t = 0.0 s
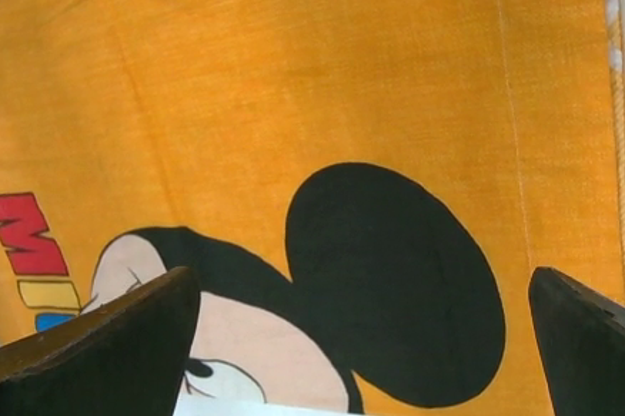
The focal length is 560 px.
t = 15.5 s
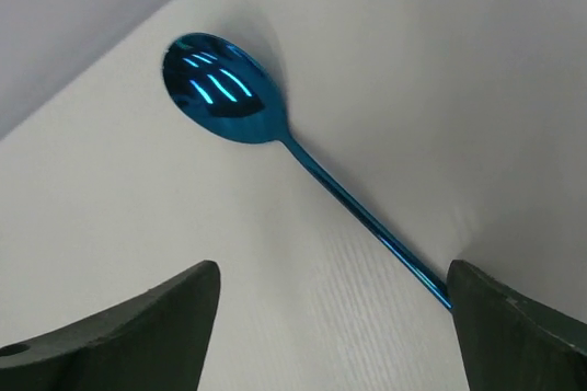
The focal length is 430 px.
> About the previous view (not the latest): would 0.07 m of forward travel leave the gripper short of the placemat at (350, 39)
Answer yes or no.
yes
